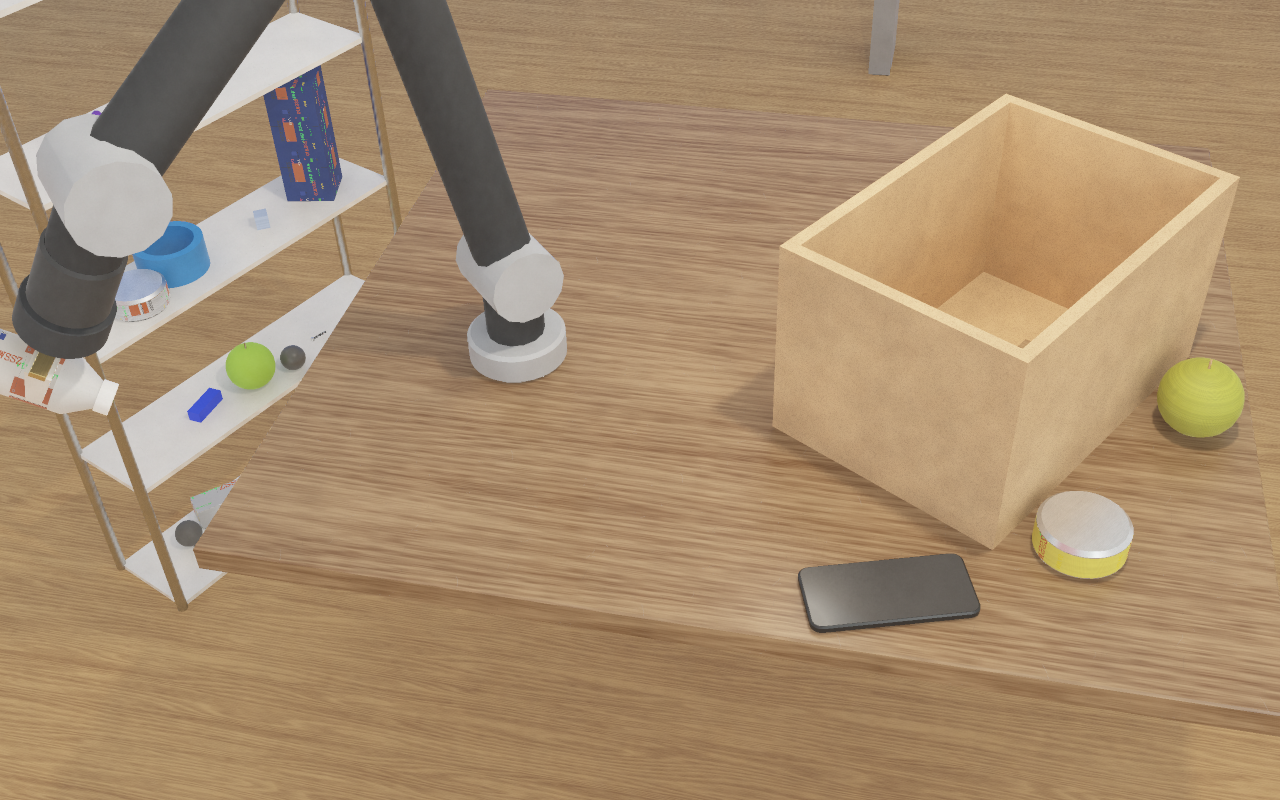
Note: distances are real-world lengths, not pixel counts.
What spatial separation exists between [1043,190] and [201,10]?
881mm

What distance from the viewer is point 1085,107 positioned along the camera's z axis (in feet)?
10.75

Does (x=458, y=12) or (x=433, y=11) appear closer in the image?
(x=433, y=11)

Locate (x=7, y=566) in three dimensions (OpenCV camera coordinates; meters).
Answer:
(-1.021, 0.269, 2.252)

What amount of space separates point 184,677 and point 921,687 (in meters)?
1.08

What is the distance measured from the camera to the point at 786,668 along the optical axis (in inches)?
80.48

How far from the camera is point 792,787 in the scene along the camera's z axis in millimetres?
1890

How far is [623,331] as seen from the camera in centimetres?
154.9

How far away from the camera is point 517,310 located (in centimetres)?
143.0

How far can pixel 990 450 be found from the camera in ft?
4.00

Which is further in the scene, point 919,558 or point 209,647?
point 209,647

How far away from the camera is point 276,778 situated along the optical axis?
192.7 centimetres

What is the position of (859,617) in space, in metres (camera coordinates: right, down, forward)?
(0.191, 0.189, 1.214)

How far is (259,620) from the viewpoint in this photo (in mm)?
2147

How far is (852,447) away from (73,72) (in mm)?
2919

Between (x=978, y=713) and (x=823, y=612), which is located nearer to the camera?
(x=823, y=612)

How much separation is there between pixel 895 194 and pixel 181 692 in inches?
51.41

